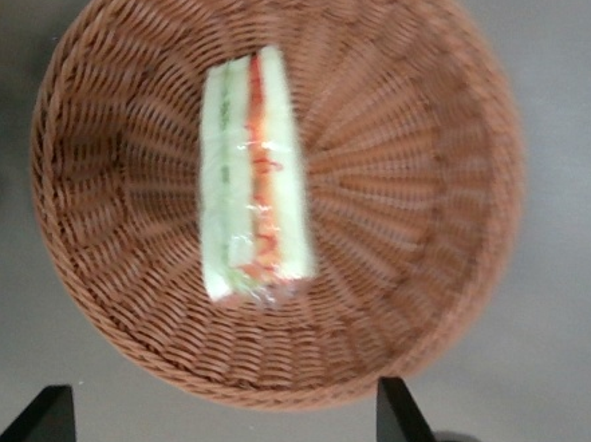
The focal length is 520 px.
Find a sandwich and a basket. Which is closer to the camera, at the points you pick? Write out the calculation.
Sandwich: pixel (256, 180), depth ≈ 27.5 cm
Basket: pixel (420, 185), depth ≈ 34.9 cm
Depths: 27.5 < 34.9
Closer to the camera: sandwich
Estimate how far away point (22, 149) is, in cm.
36.8
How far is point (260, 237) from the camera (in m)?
0.26
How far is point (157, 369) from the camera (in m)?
0.34
